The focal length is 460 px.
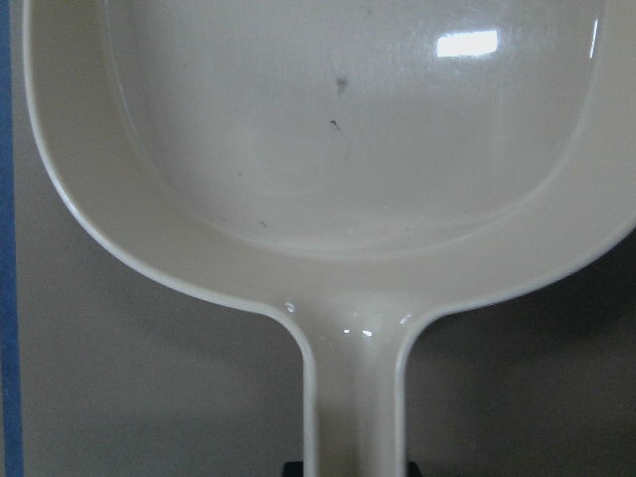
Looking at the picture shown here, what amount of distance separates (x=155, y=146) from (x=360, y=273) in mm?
100

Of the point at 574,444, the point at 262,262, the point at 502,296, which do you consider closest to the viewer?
the point at 502,296

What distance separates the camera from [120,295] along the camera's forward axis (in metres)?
0.217

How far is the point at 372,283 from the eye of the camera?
0.160 meters

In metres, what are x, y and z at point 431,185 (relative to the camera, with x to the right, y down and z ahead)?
(0.045, -0.022, 0.184)

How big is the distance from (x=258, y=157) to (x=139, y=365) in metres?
0.114

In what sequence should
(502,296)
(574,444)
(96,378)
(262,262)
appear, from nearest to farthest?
(502,296) < (262,262) < (574,444) < (96,378)

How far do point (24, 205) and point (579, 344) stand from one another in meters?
0.261

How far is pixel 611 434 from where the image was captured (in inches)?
7.82

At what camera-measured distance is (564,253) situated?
14.2 cm

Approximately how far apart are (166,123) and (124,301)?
0.282ft

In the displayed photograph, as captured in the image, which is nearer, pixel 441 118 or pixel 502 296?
pixel 502 296

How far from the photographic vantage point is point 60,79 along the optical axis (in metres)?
0.170

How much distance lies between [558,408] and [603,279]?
59 millimetres

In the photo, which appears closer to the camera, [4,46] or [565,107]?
[565,107]

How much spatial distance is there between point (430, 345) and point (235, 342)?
3.47 inches

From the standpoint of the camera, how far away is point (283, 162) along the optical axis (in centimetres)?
18.9

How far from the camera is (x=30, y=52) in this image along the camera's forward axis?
0.537ft

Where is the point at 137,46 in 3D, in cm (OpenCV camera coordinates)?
(-7.5, -8.1, 19.1)

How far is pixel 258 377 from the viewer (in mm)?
212

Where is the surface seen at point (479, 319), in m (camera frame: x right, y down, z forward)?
(0.070, 0.034, 0.201)

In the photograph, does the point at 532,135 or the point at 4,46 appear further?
the point at 4,46

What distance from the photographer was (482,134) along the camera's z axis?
18.2 centimetres
